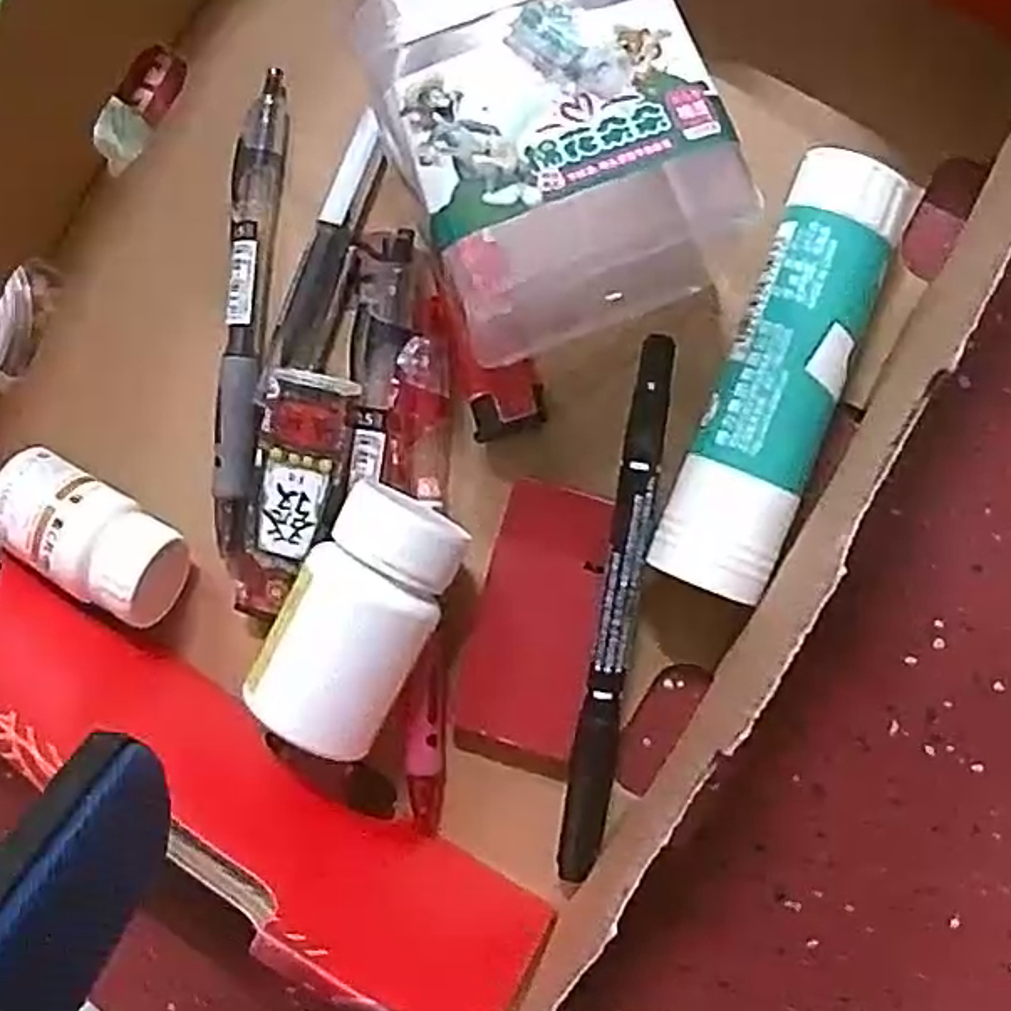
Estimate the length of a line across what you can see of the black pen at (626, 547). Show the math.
Actual size ≈ 14.1 cm
Opposite edges: (573, 882), (661, 334)
Apparent size = sqrt((661 - 573)^2 + (882 - 334)^2) = 555 px
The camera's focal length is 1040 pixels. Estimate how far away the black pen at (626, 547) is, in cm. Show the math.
Distance = focal length * actual size / apparent size = 1040 * 14.1 / 555 = 26.4 cm
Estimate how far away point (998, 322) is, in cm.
25.6
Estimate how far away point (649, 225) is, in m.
0.203
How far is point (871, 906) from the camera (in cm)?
24.8
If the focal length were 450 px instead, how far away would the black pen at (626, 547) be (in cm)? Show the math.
Distance = focal length * actual size / apparent size = 450 * 14.1 / 555 = 11.4 cm
